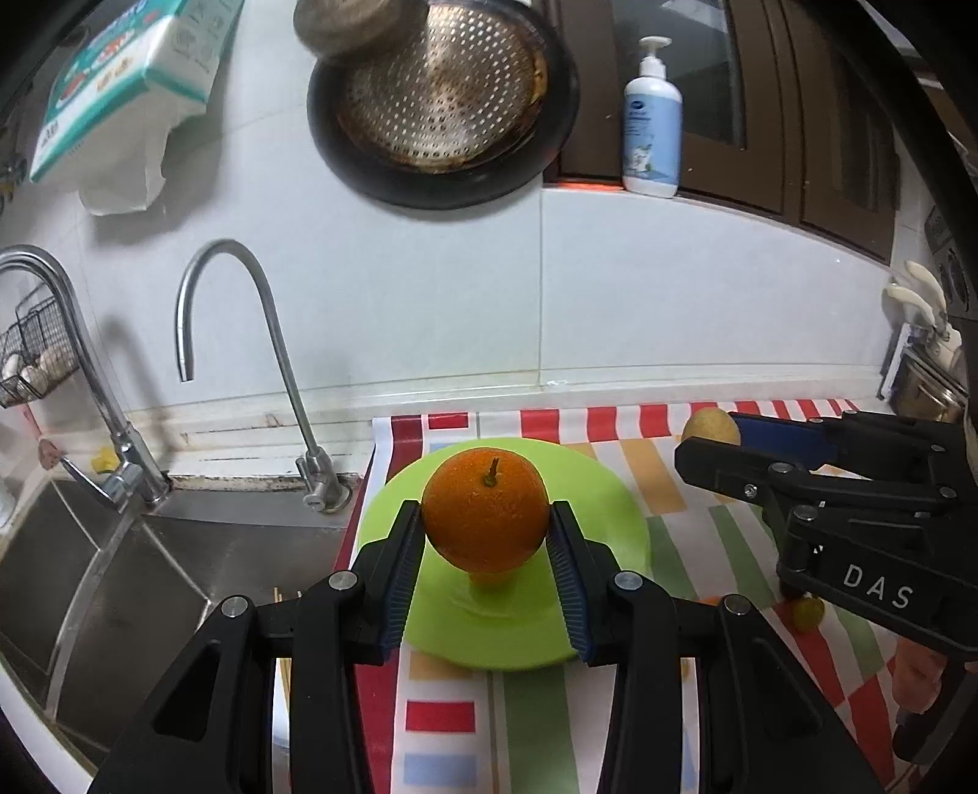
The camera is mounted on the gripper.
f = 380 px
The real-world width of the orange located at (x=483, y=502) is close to 0.04 m.
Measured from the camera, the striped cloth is 0.16 m away.
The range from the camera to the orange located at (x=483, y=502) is 0.10 m.
